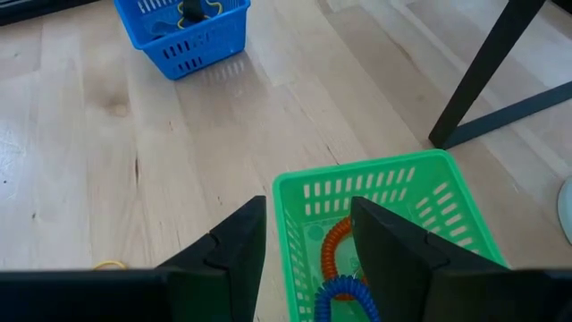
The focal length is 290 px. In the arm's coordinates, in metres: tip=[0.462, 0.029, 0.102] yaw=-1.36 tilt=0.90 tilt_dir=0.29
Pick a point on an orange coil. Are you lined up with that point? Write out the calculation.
Orange coil: pixel (335, 241)
Where the gripper would land, going straight down: (314, 265)
Offset right in the picture ≈ 0.015 m
Offset up in the picture ≈ 0.014 m
Picture right, in the arm's axes = (cos(yaw), sin(yaw)) = (cos(-1.36), sin(-1.36)) = (0.209, -0.978)
Picture up, in the arm's axes = (-sin(yaw), cos(yaw)) = (0.978, 0.209)
Move = offset right × picture right + offset up × picture up = 0.015 × (0.209, -0.978) + 0.014 × (0.978, 0.209) = (0.017, -0.012) m
Goal = tip + move = (0.462, 0.029) + (0.017, -0.012) = (0.479, 0.017) m
Distance to move = √(0.017² + (-0.012)²) = 0.021 m
Lined up (within 0.02 m)? 0.021 ≥ 0.02, so no
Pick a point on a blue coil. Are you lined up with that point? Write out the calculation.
Blue coil: pixel (344, 284)
Where the gripper would land, going straight down: (314, 265)
Offset right in the picture ≈ 0.018 m
Offset up in the picture ≈ -0.016 m
Picture right, in the arm's axes = (cos(yaw), sin(yaw)) = (cos(-1.36), sin(-1.36)) = (0.209, -0.978)
Picture up, in the arm's axes = (-sin(yaw), cos(yaw)) = (0.978, 0.209)
Move = offset right × picture right + offset up × picture up = 0.018 × (0.209, -0.978) + (-0.016) × (0.978, 0.209) = (-0.012, -0.021) m
Goal = tip + move = (0.462, 0.029) + (-0.012, -0.021) = (0.450, 0.008) m
Distance to move = √((-0.012)² + (-0.021)²) = 0.024 m
Lined up (within 0.02 m)? 0.024 ≥ 0.02, so no
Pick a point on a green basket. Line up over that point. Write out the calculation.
Green basket: pixel (375, 165)
Where the gripper would land, going straight down: (314, 265)
Offset right in the picture ≈ 0.041 m
Offset up in the picture ≈ 0.048 m
Picture right, in the arm's axes = (cos(yaw), sin(yaw)) = (cos(-1.36), sin(-1.36)) = (0.209, -0.978)
Picture up, in the arm's axes = (-sin(yaw), cos(yaw)) = (0.978, 0.209)
Move = offset right × picture right + offset up × picture up = 0.041 × (0.209, -0.978) + 0.048 × (0.978, 0.209) = (0.056, -0.030) m
Goal = tip + move = (0.462, 0.029) + (0.056, -0.030) = (0.518, -0.001) m
Distance to move = √(0.056² + (-0.030)²) = 0.064 m
Already lined up (within 0.02 m)? 0.064 ≥ 0.02, so no
